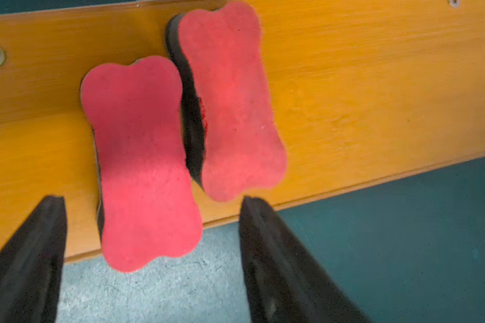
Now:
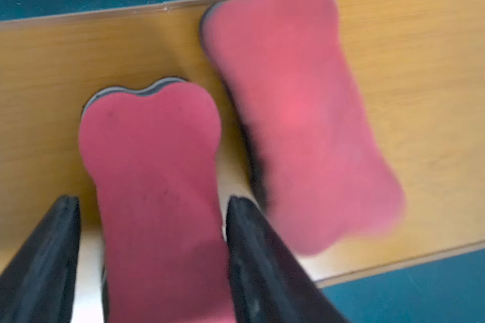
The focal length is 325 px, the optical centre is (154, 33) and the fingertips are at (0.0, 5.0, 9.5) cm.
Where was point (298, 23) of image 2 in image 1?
[234, 33]
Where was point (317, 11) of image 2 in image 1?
[247, 26]
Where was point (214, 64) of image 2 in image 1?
[173, 56]
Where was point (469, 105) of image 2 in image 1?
[362, 79]
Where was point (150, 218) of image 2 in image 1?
[133, 153]
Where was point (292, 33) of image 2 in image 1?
[229, 39]
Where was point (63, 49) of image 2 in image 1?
[61, 35]
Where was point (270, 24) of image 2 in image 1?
[214, 32]
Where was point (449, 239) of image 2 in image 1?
[350, 178]
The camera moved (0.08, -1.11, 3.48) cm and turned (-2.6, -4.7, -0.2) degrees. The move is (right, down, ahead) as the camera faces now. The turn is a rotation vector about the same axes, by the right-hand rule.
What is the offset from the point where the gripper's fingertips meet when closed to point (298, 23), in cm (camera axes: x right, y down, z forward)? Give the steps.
In image 1: (234, 33)
Lens distortion: small
Without the rotation = (234, 33) rotated by (2.6, 4.7, 0.2) degrees = (263, 18)
Disparity in x = 263 - 298 = -35 px
Pixels from centre = 263 - 154 = 109 px
Depth = (focal length * move right - pixels from centre * move ahead) / disparity = (325 * 0.08 - 109 * 3.48) / (-35) = (26 - 379.32) / (-35) = -353.32 / (-35) = 10.1 cm
Right of the camera = (x - centre x) * depth / focal length = (298 - 154) * 10.1 / 325 = 4.5 cm
Down from the camera = (y - centre y) * depth / focal length = (23 - 33) * 10.1 / 325 = -0.3 cm
Offset = (right, down, depth) - fingertips = (4.5, -0.3, 10.1) - (0.0, 5.0, 9.5) = (4.5, -5.3, 0.6) cm
Between the fingers? no
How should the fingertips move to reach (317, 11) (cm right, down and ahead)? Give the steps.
In image 1: (247, 26)
Lens distortion: small
Without the rotation = (247, 26) rotated by (2.6, 4.7, 0.2) degrees = (277, 11)
Disparity in x = 277 - 317 = -40 px
Pixels from centre = 277 - 154 = 123 px
Depth = (focal length * move right - pixels from centre * move ahead) / disparity = (325 * 0.08 - 123 * 3.48) / (-40) = (26 - 428.04) / (-40) = -402.04 / (-40) = 10.1 cm
Right of the camera = (x - centre x) * depth / focal length = (317 - 154) * 10.1 / 325 = 5.1 cm
Down from the camera = (y - centre y) * depth / focal length = (11 - 33) * 10.1 / 325 = -0.7 cm
Offset = (right, down, depth) - fingertips = (5.1, -0.7, 10.1) - (0.0, 5.0, 9.5) = (5.1, -5.7, 0.6) cm
Between the fingers? no
